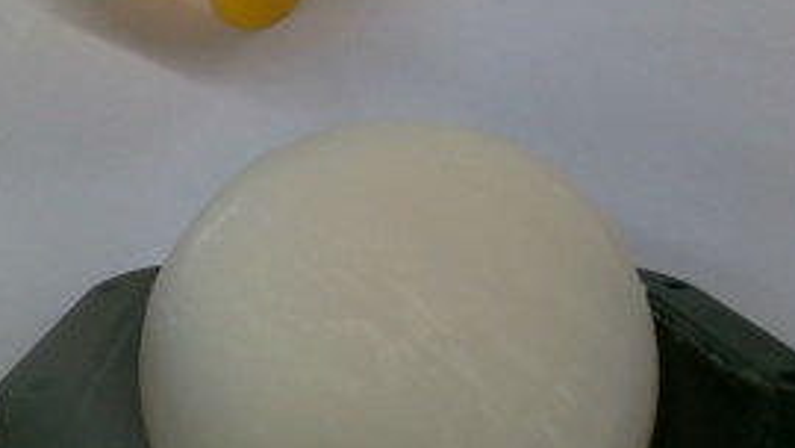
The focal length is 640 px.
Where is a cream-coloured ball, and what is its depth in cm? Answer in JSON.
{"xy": [401, 366], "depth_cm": 6.9}
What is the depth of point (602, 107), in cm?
17.5
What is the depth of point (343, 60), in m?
0.193
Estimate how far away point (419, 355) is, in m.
0.070
